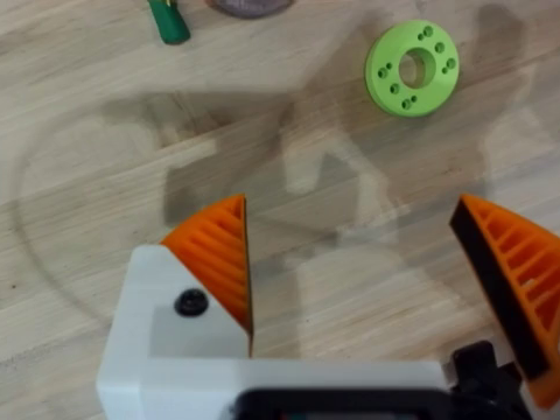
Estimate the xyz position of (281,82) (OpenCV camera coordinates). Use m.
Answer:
(0.001, -0.122, 0.408)

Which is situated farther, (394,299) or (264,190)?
(394,299)

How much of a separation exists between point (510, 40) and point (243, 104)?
0.28 metres

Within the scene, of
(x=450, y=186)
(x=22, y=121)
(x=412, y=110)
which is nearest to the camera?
(x=22, y=121)

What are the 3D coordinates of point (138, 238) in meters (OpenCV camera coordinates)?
(-0.137, 0.027, 0.399)

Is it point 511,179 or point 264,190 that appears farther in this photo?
point 511,179

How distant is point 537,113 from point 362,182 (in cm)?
20.2

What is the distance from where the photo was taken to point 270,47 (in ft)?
1.32

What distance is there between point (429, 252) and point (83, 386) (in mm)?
382

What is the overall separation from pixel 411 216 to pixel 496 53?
7.26 inches

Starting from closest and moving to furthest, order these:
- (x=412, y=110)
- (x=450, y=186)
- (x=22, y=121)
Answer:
1. (x=22, y=121)
2. (x=412, y=110)
3. (x=450, y=186)

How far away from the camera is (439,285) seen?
47.4 cm

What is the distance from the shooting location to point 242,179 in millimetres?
412

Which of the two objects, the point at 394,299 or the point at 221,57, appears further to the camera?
the point at 394,299

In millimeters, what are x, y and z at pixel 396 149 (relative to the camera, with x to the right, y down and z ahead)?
(116, -61, 442)

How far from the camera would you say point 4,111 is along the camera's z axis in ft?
1.18

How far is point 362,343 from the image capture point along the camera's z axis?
0.47 metres

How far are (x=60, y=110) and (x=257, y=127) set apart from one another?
0.18 meters

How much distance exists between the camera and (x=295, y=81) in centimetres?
41.0

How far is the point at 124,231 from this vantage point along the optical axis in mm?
395

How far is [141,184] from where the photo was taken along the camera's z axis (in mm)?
393

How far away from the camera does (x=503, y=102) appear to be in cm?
45.9

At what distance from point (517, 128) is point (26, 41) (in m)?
0.49
